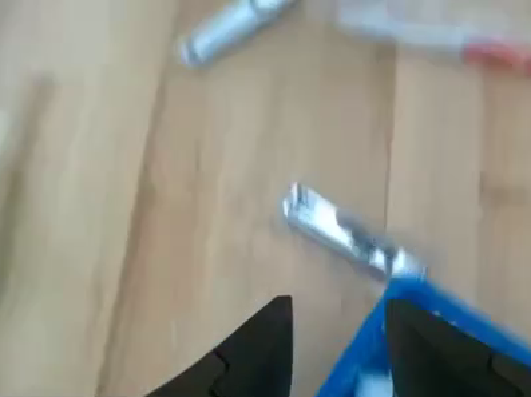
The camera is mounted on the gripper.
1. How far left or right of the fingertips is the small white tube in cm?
Left by 4.7 cm
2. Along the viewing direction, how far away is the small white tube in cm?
25.4 cm
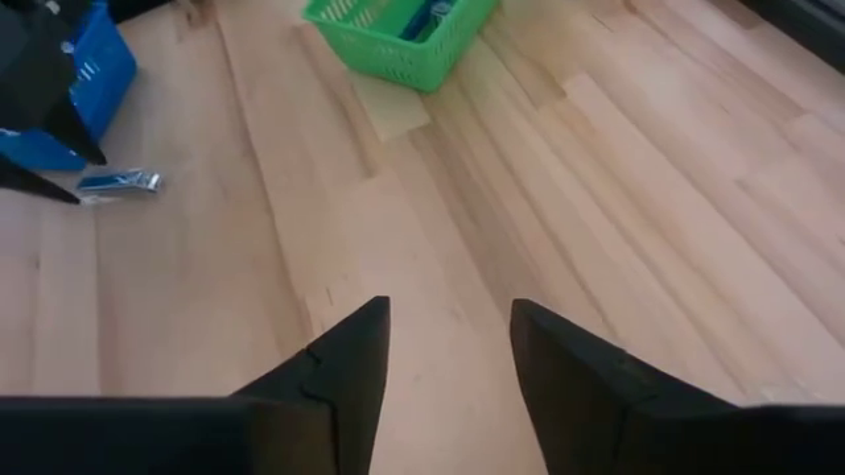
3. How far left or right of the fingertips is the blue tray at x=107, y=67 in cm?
Left by 28.3 cm
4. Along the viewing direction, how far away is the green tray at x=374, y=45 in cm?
30.2 cm
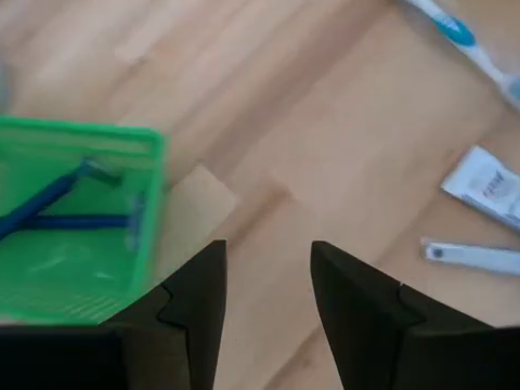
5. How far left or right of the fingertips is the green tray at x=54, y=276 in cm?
Left by 13.7 cm
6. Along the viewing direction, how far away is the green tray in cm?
23.9 cm
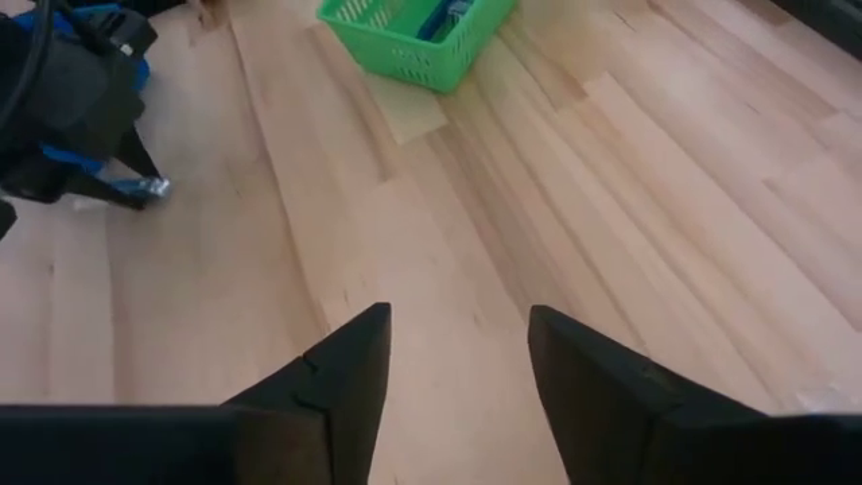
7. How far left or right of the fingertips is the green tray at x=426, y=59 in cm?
Left by 1.2 cm
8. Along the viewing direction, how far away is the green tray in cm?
29.8 cm
